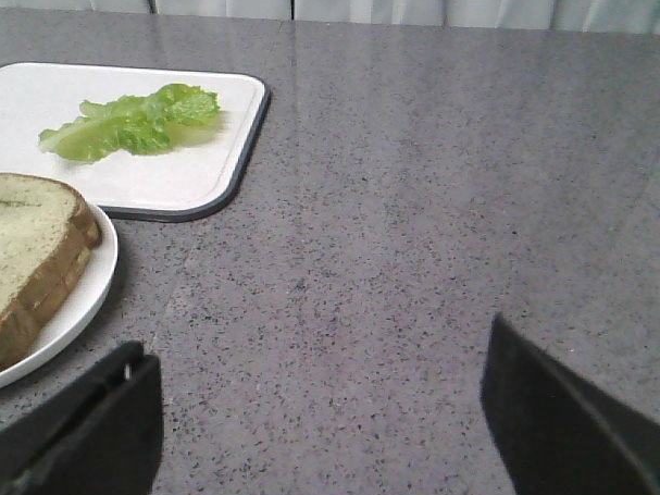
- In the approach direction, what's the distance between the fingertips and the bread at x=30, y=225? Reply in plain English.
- Something like 0.226 m.
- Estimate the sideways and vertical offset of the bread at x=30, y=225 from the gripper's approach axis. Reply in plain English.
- It's 0.183 m left and 0.049 m down.
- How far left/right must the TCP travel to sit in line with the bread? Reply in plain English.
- Maybe 0.183 m left.
